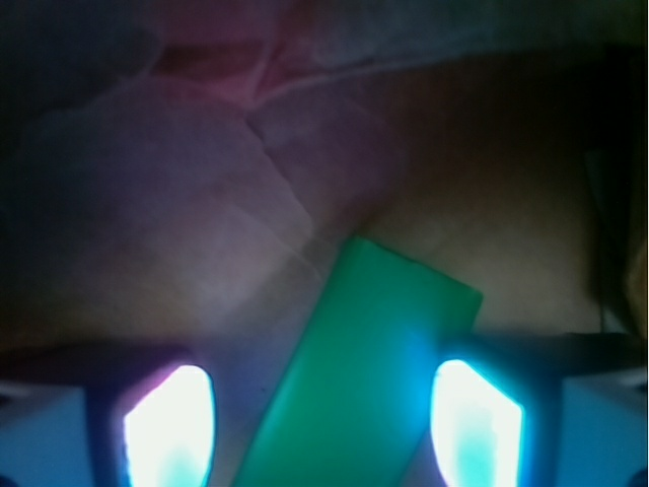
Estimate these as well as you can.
How far back from the lens is point (382, 350) in m?
0.090
What's the depth to the green block at (356, 375) in m?
0.090
What's the z-distance of point (381, 354) from the camera in m?
0.090
Checking: how far is point (315, 392) from my camera right now in m?
0.090
What is the distance between the camera and point (370, 417) in m?
0.090
